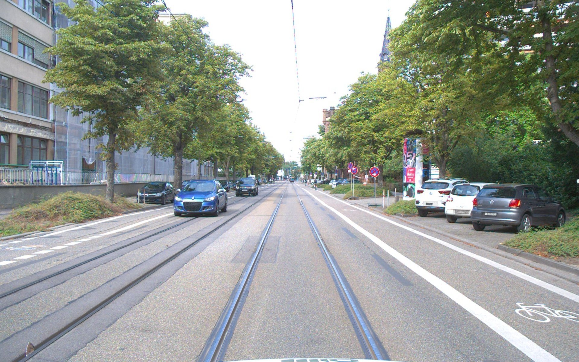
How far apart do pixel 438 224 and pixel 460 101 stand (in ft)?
27.6

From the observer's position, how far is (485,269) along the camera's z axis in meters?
8.80

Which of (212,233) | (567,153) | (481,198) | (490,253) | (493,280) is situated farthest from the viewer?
(567,153)

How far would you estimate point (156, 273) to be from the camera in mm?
7872

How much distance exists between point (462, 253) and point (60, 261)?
8280 mm

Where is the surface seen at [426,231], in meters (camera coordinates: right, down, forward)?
(4.20, 1.62, 15.49)

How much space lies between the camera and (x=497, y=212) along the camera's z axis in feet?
48.1

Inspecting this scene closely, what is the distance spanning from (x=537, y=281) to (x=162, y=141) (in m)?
30.6

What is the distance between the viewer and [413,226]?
677 inches

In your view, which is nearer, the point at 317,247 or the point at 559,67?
the point at 317,247

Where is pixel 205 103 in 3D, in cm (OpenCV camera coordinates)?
(-614, -494, 3372)

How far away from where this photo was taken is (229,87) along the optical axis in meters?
33.9

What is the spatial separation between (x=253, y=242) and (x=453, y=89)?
16.0 metres

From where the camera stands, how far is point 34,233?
14.7 meters

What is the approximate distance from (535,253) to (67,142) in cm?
4622

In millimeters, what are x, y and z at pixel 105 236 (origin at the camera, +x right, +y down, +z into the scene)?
(-5090, 1506, 13103)

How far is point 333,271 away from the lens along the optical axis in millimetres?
8217

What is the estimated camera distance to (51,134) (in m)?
44.3

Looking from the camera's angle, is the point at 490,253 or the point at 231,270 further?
the point at 490,253

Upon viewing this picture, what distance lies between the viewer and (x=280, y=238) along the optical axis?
41.9 feet

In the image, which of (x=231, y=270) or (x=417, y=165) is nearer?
(x=231, y=270)

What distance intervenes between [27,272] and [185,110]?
27001mm

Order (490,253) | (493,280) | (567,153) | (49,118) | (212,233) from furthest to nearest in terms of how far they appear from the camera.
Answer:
(49,118) > (567,153) > (212,233) > (490,253) > (493,280)
